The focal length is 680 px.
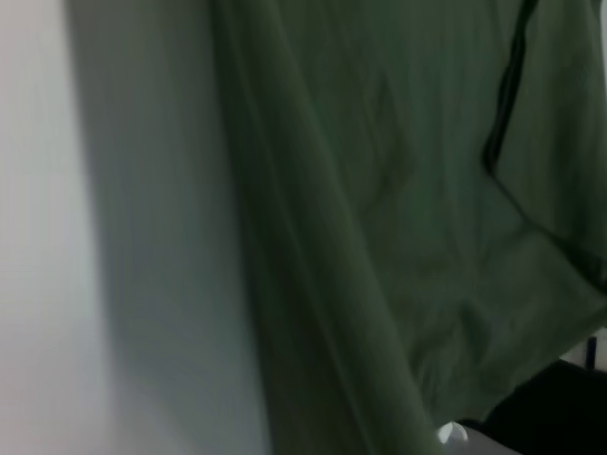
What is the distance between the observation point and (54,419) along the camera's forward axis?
24.5cm

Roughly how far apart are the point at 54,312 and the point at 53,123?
0.067m

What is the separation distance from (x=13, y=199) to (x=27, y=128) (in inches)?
0.93

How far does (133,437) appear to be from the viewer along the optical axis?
0.279m

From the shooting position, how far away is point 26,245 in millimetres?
227

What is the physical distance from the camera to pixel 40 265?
0.233 m

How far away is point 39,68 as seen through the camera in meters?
0.223

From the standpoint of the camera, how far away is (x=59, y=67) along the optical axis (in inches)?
9.01

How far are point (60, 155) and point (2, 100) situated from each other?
0.090ft

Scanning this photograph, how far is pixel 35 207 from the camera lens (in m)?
0.228

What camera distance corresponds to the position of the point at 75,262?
244 millimetres

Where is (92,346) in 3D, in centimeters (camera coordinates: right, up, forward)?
(-8.0, -4.5, 25.5)

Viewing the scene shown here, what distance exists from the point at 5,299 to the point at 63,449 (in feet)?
0.215

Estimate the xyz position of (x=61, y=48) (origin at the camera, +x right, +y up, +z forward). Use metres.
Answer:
(-0.082, 0.061, 0.229)

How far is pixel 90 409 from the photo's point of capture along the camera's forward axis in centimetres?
25.9

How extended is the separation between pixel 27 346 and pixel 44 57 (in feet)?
0.323

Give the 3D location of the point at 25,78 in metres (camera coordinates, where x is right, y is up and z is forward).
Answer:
(-0.090, 0.048, 0.219)
